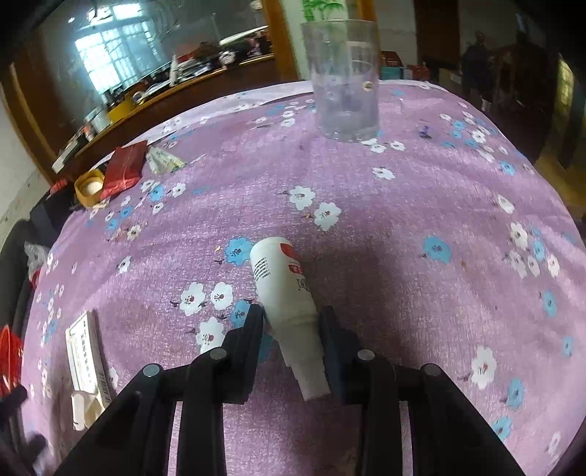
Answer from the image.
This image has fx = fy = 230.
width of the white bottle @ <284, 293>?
2.5 cm.
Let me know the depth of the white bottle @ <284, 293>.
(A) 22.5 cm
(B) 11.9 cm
B
